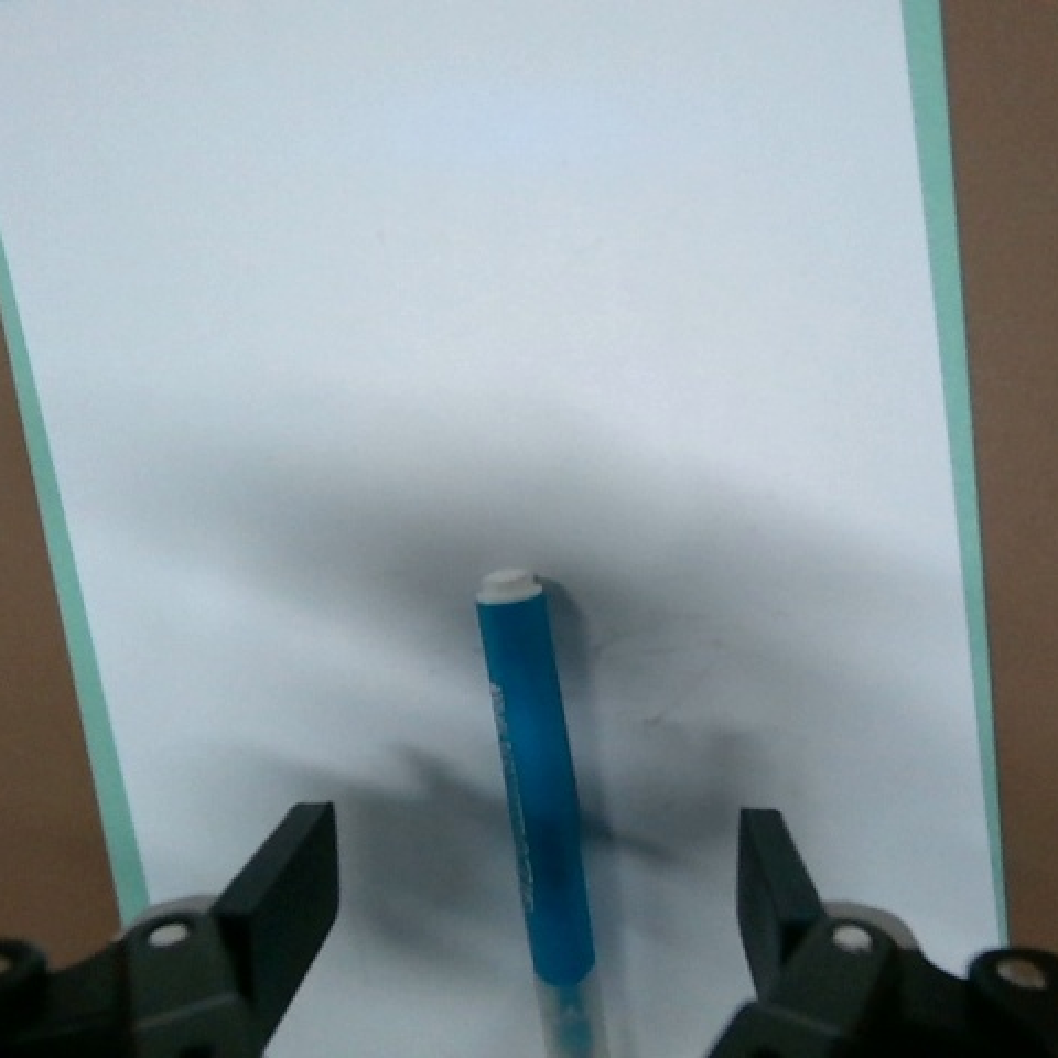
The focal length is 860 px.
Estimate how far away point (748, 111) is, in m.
0.19
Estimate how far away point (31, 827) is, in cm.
21.3
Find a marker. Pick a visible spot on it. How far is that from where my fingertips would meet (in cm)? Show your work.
Where the fingertips would meet: at (544, 843), depth: about 16.4 cm
Marker: at (543, 805), depth: about 19.6 cm
Forward = object depth - fingertip depth = 19.6 - 16.4 = 3.2 cm
Right of the fingertips: about -0.2 cm
Down from the fingertips: about 0.3 cm
Total distance = sqrt(forward^2 + right^2 + down^2) = sqrt(3.2^2 + (-0.2)^2 + 0.3^2) = 3.2 cm
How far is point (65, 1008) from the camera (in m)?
0.10
